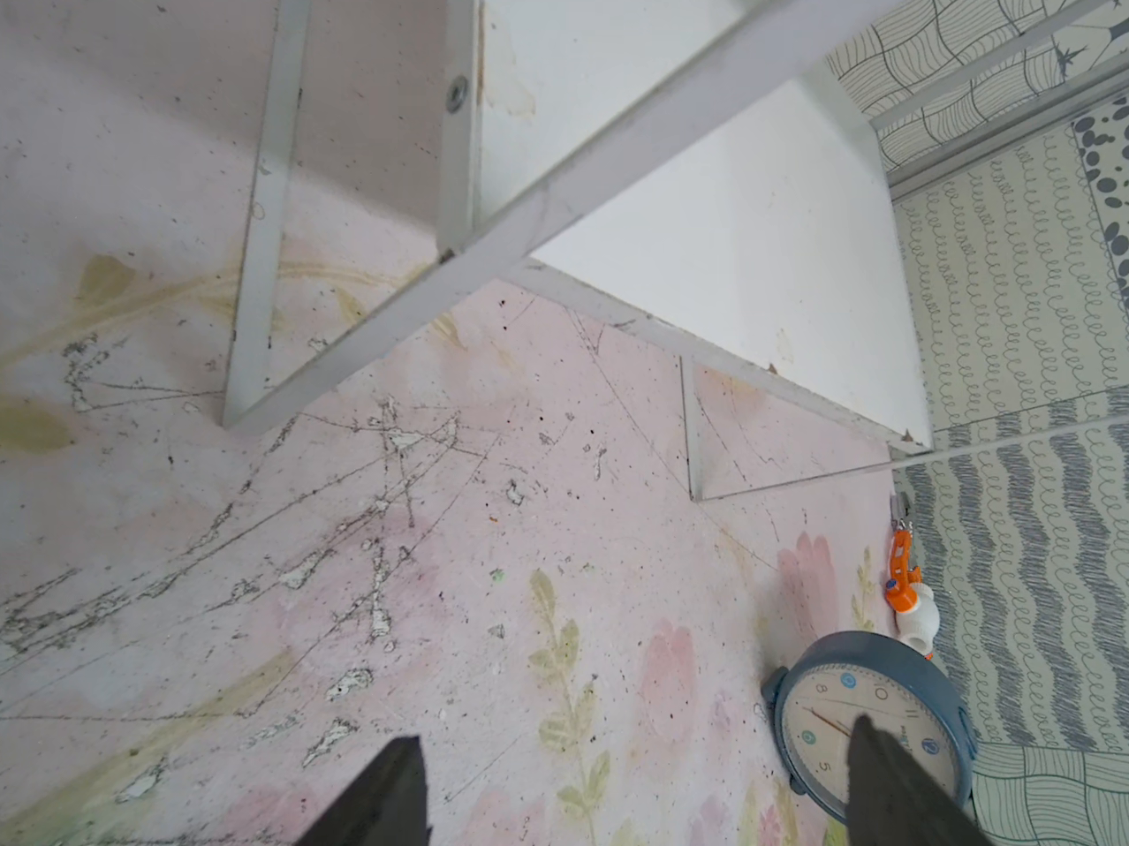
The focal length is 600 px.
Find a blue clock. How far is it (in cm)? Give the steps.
Pixel: (855, 676)
Endpoints: (778, 748), (962, 702)
Size in pixels = sqrt((962 - 778)^2 + (748 - 702)^2) = 190 px
Actual size: about 12.9 cm
Depth = focal length * actual size / size in pixels = 600 * 12.9 / 190 = 40.7 cm
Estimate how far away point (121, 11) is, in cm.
22.4
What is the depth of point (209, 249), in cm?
22.9
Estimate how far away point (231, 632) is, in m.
0.209
